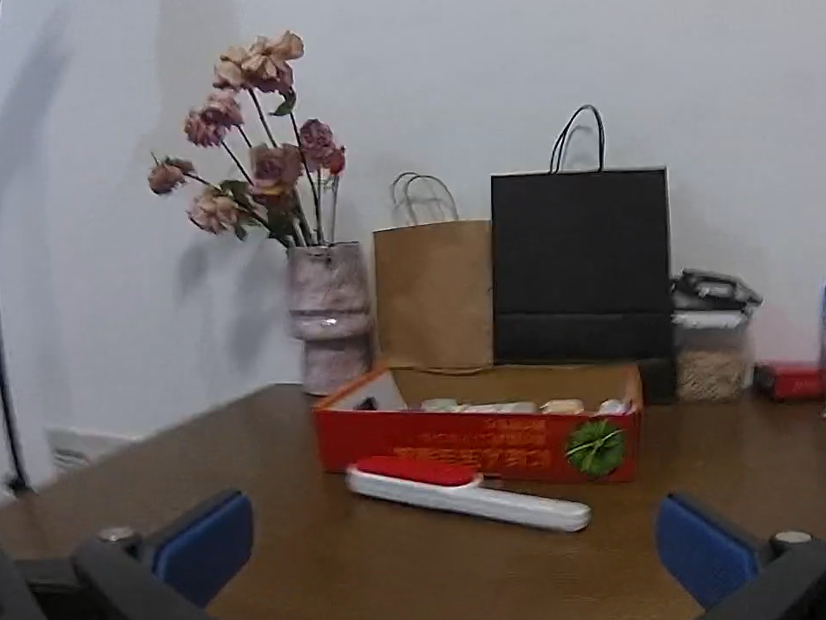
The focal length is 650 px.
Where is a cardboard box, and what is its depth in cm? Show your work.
Pixel: (370, 417)
Opposite edges: (315, 427), (640, 422)
Size in pixels = sqrt((640 - 315)^2 + (427 - 422)^2) = 325 px
Actual size: about 32.7 cm
Depth = focal length * actual size / size in pixels = 650 * 32.7 / 325 = 65.4 cm
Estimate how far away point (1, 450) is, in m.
1.510
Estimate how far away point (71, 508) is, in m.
0.566
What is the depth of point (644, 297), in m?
0.856
